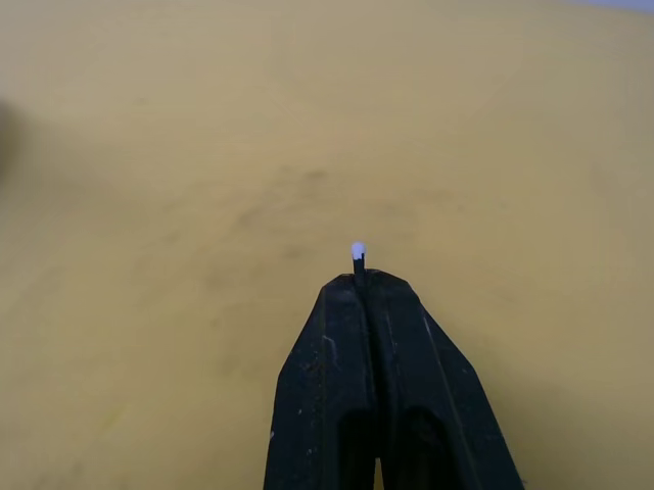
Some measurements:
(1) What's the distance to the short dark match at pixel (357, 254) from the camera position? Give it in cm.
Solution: 11.5cm or so.
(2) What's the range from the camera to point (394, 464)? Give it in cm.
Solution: 6.2cm from the camera.
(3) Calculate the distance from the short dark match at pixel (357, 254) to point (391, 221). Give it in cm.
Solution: ~1.9cm
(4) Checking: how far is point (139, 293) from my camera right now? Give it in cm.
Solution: 10.9cm or so.
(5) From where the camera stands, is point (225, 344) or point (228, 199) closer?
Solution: Looks like point (225, 344).
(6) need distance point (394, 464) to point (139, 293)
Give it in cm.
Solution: Around 8.0cm.
